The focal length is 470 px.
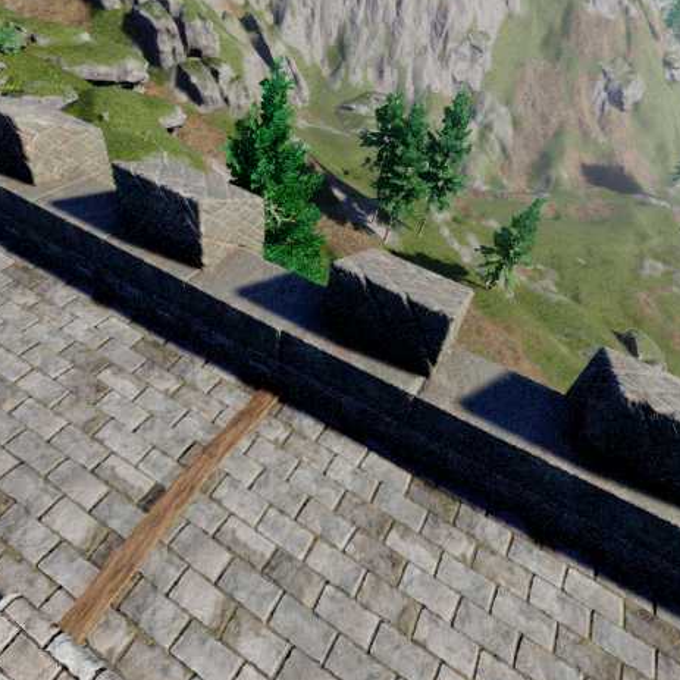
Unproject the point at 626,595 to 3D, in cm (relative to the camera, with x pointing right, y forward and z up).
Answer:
(283, 491, -249)

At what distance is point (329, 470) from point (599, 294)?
58.2 meters

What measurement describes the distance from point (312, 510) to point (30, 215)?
5493 millimetres

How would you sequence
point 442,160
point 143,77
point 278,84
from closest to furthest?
point 278,84, point 143,77, point 442,160

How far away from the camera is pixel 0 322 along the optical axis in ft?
20.1

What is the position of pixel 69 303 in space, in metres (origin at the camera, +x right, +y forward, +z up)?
(-3.73, 6.49, 0.54)

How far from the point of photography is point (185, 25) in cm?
4216

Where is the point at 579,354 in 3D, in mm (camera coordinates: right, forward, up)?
(21857, 43099, -1126)

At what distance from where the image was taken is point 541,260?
189ft

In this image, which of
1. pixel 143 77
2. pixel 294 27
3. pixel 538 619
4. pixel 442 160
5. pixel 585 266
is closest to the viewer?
pixel 538 619

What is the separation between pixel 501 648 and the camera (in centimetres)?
444

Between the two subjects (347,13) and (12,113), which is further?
(347,13)

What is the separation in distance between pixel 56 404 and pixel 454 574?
15.2ft

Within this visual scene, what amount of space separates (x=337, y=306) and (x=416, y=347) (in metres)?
0.94

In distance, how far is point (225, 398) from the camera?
5.79 meters

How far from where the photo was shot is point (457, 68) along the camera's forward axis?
73.1 meters

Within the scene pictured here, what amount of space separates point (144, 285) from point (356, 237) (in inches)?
1457

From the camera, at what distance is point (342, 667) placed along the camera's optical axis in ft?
13.8

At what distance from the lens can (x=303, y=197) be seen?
15.6 meters

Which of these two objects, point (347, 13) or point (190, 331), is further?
point (347, 13)

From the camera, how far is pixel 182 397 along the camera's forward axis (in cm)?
575

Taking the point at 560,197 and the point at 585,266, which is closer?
the point at 585,266

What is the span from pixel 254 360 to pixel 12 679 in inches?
135
